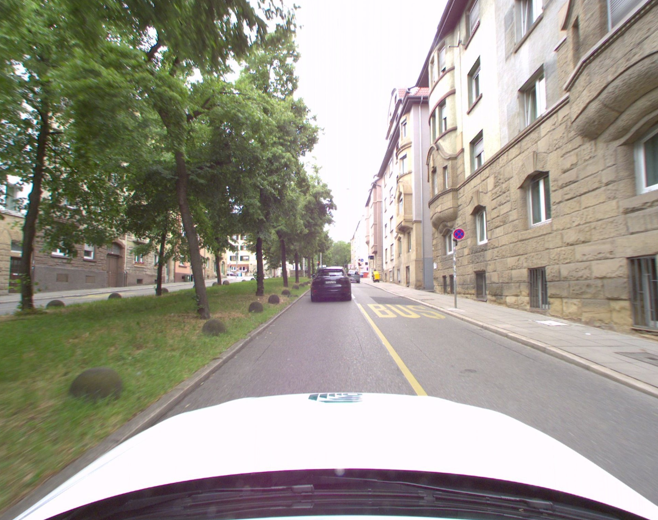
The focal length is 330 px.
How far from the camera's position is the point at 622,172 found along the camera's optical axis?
735cm

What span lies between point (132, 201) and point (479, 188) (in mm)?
13513

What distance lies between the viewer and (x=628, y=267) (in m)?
7.17

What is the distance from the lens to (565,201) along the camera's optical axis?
9.05 metres

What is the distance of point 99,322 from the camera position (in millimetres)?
7501

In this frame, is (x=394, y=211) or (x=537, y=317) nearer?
(x=537, y=317)

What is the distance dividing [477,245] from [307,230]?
35.5ft

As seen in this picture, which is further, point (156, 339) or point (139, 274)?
point (139, 274)

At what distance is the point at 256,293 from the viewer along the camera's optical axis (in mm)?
16422

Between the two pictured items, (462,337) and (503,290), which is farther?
(503,290)

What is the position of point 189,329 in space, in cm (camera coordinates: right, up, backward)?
(-315, -155, -748)

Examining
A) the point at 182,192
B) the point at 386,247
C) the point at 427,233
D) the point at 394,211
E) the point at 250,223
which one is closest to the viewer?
the point at 182,192

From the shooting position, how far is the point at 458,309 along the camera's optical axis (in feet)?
38.6

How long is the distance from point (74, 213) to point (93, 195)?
1138 millimetres

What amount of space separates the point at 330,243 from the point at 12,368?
51460 millimetres

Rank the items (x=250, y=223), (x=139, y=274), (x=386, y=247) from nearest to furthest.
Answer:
(x=250, y=223), (x=139, y=274), (x=386, y=247)

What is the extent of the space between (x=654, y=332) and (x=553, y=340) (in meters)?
2.07

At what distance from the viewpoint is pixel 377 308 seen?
12.7m

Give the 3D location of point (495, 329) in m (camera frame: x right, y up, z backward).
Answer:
(4.10, -1.70, -8.09)

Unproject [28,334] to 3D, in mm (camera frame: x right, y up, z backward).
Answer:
(-5469, -1338, -6052)

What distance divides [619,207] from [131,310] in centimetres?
1317

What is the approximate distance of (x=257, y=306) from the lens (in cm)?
1117

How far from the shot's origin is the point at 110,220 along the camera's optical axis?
12.1 metres
